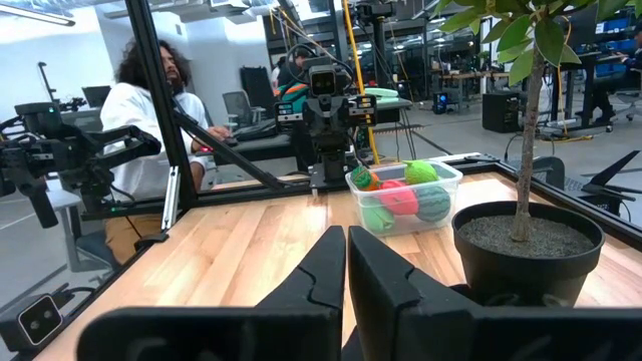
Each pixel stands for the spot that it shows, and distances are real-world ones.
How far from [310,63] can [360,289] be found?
60.1 centimetres

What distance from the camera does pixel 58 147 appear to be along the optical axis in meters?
0.723

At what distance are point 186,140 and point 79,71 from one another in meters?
4.002

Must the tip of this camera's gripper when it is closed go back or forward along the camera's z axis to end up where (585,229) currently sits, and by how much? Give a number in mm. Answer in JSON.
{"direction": "forward", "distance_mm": 188}

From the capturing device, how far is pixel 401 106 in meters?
1.080

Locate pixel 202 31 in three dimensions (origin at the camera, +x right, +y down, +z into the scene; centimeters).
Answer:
(-160.8, -209.5, 449.2)

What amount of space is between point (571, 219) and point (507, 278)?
0.354 ft

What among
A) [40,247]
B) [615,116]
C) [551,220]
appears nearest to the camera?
[551,220]

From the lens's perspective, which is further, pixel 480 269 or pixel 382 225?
pixel 382 225

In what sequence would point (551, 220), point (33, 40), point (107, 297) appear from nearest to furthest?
point (551, 220) < point (107, 297) < point (33, 40)

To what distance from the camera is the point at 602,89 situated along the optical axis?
3400 mm

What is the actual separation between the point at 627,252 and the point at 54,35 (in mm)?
4891

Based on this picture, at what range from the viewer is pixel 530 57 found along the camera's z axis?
0.272 m

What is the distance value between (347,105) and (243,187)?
1.249ft

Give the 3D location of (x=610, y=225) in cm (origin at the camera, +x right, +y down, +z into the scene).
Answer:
(40.9, 5.9, 45.2)

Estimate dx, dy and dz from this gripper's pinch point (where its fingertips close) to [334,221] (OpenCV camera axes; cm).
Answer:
(2.0, 5.2, 49.5)

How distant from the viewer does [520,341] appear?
0.037m

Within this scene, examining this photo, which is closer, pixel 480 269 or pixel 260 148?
pixel 480 269

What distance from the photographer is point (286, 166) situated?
1.162 m

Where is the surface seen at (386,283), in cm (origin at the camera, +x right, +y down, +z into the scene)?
(1.4, 2.1, 6.8)

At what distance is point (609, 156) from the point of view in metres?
2.846

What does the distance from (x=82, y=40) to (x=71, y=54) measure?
0.696 ft

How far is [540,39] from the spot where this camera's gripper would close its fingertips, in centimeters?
22.2

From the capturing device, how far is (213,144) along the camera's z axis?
0.743 m

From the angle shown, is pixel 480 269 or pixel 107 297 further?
pixel 107 297

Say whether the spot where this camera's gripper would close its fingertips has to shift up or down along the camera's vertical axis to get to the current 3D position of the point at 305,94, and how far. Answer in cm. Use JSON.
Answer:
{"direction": "up", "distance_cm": 18.7}

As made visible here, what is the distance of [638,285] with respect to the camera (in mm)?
359
